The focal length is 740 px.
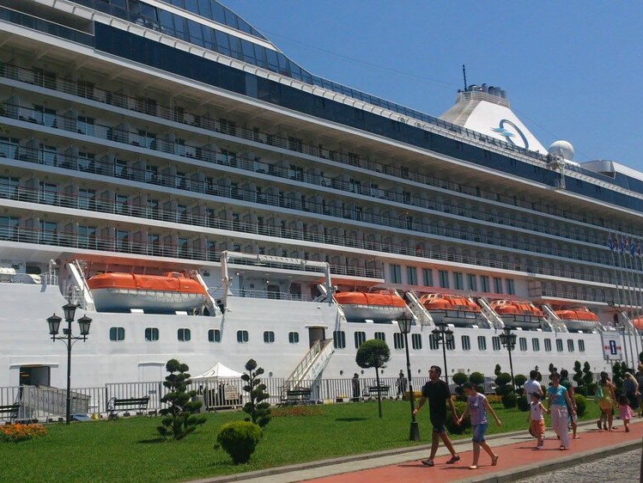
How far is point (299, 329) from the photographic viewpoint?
1427 inches

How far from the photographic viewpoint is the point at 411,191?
52.4 meters

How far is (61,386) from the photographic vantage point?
27107 millimetres

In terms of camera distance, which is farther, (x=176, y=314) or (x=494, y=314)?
(x=494, y=314)

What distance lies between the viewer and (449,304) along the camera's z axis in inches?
1818

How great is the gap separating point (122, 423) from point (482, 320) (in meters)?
30.9

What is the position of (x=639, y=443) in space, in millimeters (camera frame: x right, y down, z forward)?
(7214, 4598, 17123)

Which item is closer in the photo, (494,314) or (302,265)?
(302,265)

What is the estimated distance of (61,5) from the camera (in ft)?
108

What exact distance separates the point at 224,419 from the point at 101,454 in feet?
29.2

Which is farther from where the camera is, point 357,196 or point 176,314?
point 357,196

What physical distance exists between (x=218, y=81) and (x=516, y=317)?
26.5 m

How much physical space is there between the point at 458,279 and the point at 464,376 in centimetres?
1889

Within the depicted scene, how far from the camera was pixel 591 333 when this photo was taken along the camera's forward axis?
191 feet

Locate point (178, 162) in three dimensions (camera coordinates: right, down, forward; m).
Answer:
(-7.10, -3.89, 36.25)

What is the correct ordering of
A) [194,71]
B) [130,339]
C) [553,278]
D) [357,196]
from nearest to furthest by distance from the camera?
1. [130,339]
2. [194,71]
3. [357,196]
4. [553,278]

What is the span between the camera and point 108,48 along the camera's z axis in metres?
33.7

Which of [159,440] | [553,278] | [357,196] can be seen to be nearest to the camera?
[159,440]

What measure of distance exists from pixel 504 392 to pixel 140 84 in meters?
22.2

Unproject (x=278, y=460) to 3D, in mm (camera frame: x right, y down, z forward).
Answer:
(-838, 4259, 14360)

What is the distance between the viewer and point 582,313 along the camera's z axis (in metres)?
58.0

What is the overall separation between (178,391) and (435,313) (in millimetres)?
28849

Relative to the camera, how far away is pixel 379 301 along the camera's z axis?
136 feet
